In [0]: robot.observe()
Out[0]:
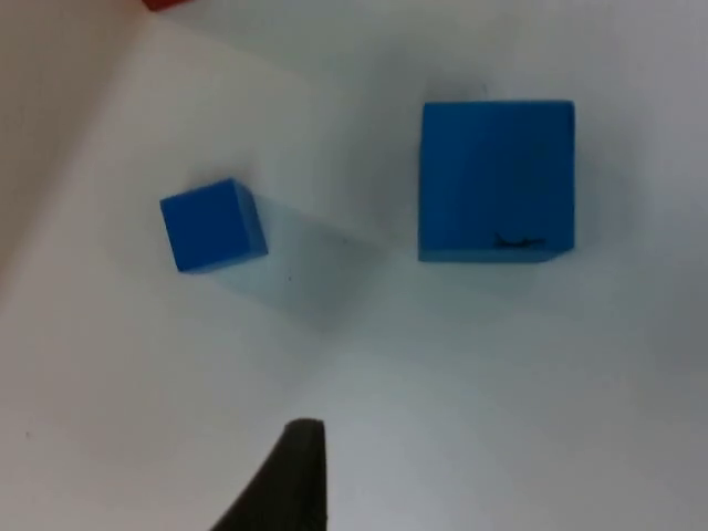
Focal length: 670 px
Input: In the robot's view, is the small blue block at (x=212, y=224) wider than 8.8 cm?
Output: No
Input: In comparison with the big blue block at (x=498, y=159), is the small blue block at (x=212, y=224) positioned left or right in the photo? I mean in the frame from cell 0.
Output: Left
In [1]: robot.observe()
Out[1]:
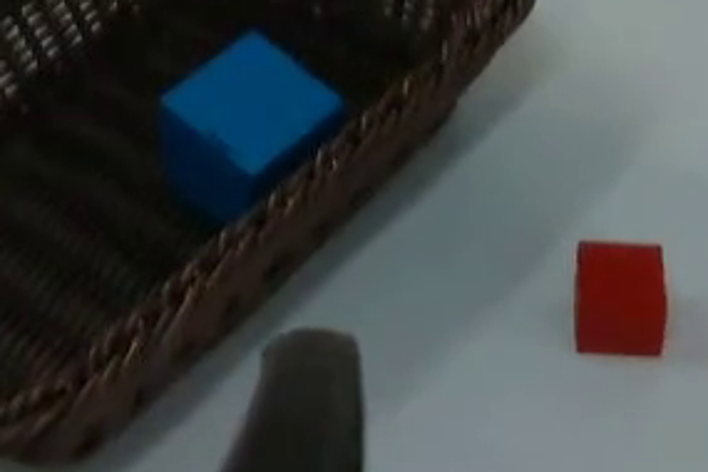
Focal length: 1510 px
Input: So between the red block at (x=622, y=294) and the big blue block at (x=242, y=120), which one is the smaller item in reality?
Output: The red block
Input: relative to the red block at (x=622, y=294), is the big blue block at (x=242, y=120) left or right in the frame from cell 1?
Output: Left
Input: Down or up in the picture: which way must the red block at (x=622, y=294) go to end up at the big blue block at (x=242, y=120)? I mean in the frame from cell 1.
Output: Up
